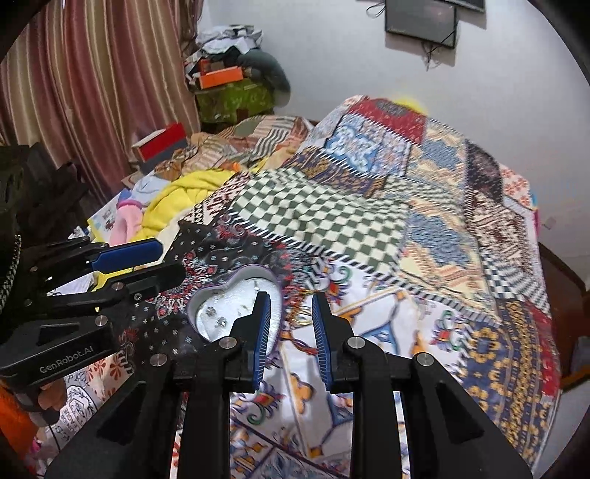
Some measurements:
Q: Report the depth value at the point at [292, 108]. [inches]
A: Depth: 60.9 in.
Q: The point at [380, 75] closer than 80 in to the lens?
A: yes
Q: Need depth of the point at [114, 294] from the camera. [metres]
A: It's about 0.088 m away.
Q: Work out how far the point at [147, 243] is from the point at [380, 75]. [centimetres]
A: That's roughly 148.0 cm.
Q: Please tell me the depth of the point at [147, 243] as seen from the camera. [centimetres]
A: Depth: 14.8 cm.
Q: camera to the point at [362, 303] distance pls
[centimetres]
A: It's roughly 21.8 cm from the lens.
